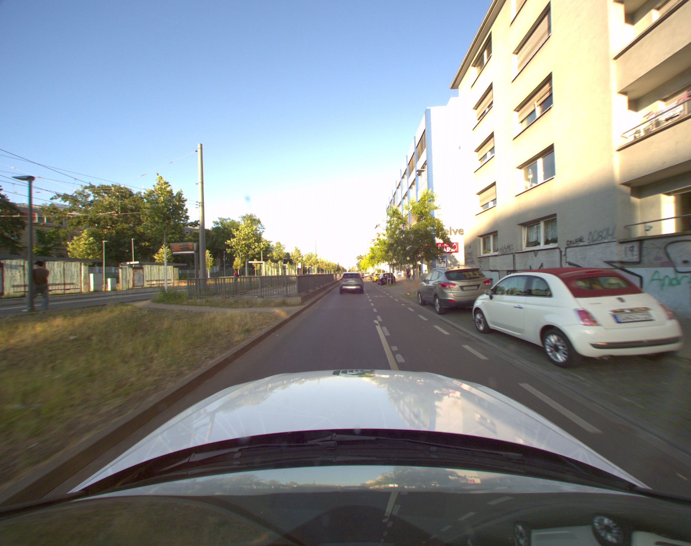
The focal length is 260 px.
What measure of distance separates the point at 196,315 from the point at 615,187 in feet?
47.8

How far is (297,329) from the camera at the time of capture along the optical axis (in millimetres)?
7235

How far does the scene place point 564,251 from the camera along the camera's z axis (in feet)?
32.4

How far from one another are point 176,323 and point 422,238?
42.6ft

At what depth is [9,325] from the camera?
6825mm

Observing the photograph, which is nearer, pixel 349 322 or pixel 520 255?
pixel 349 322

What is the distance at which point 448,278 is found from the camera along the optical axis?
883 cm

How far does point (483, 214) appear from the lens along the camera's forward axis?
15.9 metres

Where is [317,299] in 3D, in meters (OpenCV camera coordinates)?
(-1.87, 1.56, 14.60)

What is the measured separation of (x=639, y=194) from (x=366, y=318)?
9.54m

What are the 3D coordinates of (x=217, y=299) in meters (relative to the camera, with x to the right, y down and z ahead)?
(-6.35, 1.33, 12.37)

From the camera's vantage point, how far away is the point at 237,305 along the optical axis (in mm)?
11908

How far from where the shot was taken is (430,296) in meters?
10.0

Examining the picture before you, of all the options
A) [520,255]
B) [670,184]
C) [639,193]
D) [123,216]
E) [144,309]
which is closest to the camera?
[670,184]

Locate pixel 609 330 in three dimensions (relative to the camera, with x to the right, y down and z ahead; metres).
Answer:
(3.67, 0.82, 3.65)

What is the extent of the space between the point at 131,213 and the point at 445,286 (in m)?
74.5

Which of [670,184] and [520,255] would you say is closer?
[670,184]

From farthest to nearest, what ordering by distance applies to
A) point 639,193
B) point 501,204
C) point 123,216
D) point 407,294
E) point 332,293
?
1. point 123,216
2. point 332,293
3. point 407,294
4. point 501,204
5. point 639,193

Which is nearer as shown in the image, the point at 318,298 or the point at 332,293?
the point at 318,298

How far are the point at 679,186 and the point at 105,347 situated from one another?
14.9 m

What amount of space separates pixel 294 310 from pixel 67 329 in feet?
20.8

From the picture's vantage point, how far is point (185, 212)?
42.6 ft

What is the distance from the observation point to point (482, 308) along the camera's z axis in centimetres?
615
